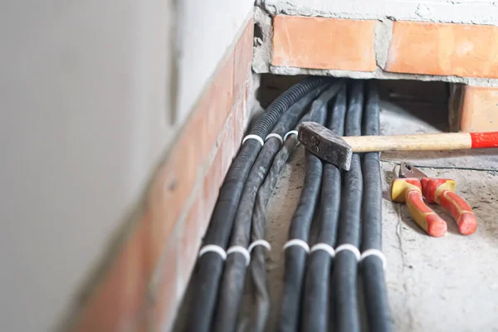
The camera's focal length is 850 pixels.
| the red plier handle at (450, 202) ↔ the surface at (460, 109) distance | 1 ft |
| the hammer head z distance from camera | 4 ft |
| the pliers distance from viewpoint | 4 ft |
